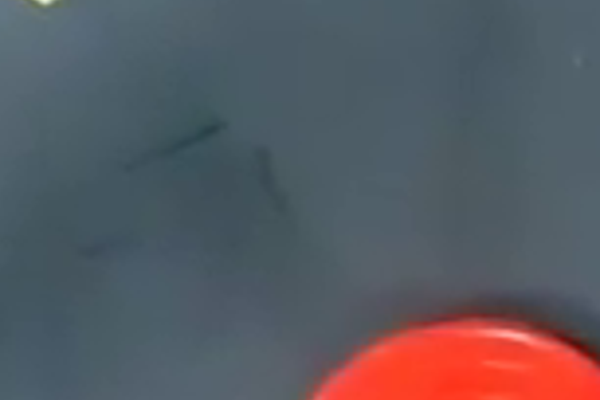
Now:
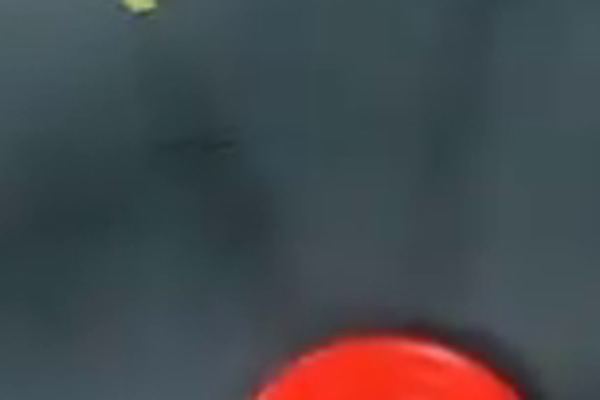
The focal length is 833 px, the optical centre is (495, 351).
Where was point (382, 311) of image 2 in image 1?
[432, 289]
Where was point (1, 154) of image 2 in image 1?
out of view
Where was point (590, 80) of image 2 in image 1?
out of view
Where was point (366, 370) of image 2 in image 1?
[421, 364]
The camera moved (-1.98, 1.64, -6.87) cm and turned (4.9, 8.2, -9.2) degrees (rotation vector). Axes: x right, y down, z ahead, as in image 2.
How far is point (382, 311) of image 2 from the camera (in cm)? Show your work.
In image 1: (432, 289)
Lens distortion: small
Corrected for the turn = (432, 289) rotated by (-4.9, -8.2, 9.2) degrees = (316, 341)
Parallax in x = 316 − 382 = -66 px
Pixels from centre = 316 − 495 = -179 px
Depth = (focal length × move right − pixels from centre × move ahead) / parallax = (833 × (-1.98) − (-179) × (-6.87)) / (-66) = (-1649.34 − 1229.73) / (-66) = -2879.07 / (-66) = 43.6 cm
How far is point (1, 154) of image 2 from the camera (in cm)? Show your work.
In image 1: out of view, so can't triangulate
Depth ≈ 41.4 cm
